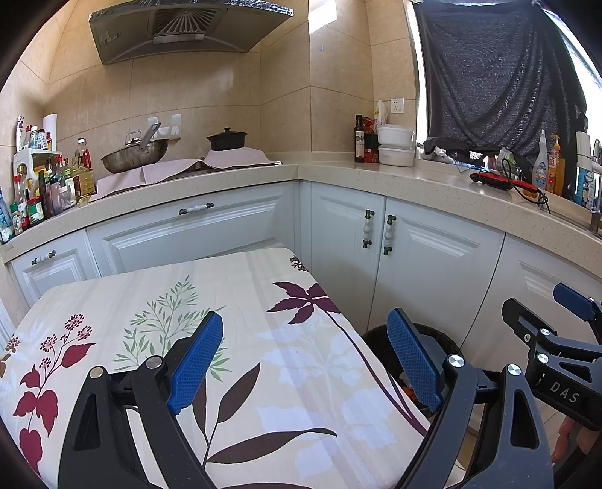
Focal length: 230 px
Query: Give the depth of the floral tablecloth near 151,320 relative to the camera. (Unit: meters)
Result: ~0.313 meters
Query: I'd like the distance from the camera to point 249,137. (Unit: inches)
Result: ~48.5 inches
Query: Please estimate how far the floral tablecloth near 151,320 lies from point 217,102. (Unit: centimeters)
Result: ~123.0 centimeters
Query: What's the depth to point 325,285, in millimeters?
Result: ~961 millimeters
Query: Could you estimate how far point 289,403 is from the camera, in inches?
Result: ~8.1 inches
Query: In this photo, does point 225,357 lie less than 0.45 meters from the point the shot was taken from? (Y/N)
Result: Y
